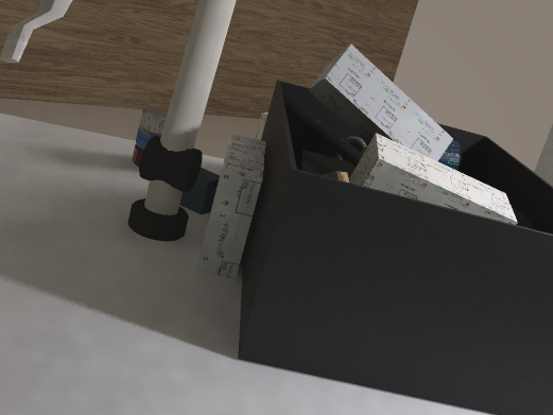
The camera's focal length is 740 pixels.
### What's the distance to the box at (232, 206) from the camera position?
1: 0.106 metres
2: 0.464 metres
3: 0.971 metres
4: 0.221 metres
3: 0.971 metres

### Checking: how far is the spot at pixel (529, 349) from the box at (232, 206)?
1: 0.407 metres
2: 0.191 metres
1: 0.407 metres

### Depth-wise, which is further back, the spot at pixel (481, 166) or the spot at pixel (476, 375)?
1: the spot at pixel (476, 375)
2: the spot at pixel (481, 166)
2: the spot at pixel (481, 166)

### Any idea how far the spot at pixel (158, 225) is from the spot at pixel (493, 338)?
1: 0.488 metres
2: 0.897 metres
1: 0.488 metres

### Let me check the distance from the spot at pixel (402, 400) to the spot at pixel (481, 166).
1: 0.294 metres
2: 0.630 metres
2: 0.630 metres

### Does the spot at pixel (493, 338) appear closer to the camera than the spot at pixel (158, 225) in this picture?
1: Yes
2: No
1: Yes

